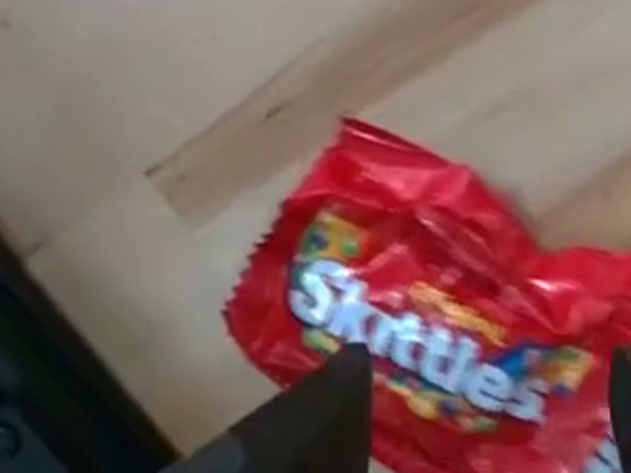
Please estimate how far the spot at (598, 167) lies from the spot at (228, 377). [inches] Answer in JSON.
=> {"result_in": 4.0}
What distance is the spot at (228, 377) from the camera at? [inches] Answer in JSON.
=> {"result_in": 6.8}
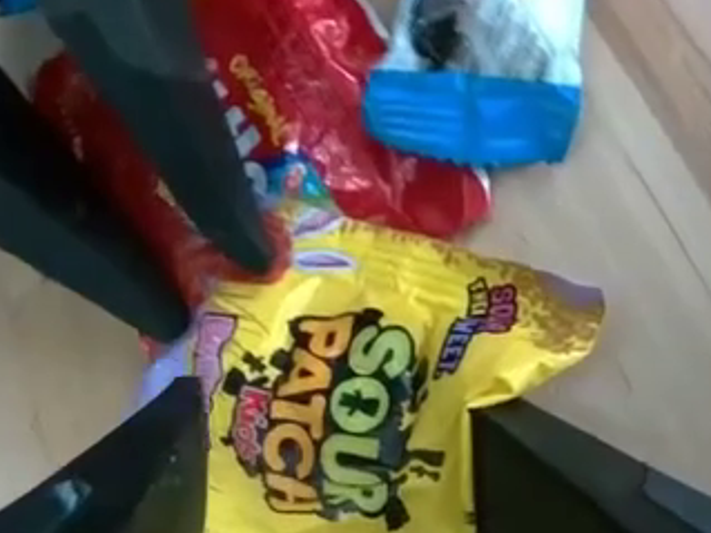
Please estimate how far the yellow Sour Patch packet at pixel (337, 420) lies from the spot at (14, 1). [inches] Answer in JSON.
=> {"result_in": 4.9}
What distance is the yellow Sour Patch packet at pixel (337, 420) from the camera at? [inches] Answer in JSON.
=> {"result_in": 4.5}
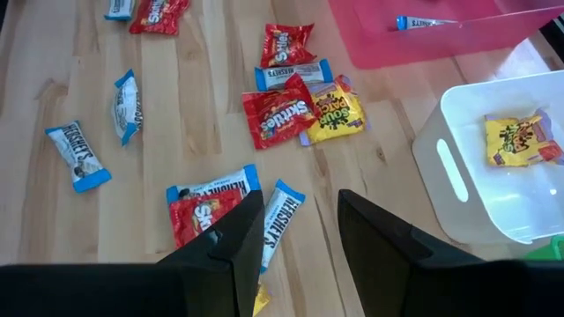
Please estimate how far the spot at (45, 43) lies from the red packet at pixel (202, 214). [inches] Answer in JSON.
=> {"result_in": 13.1}
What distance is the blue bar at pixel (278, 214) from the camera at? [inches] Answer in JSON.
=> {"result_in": 10.8}
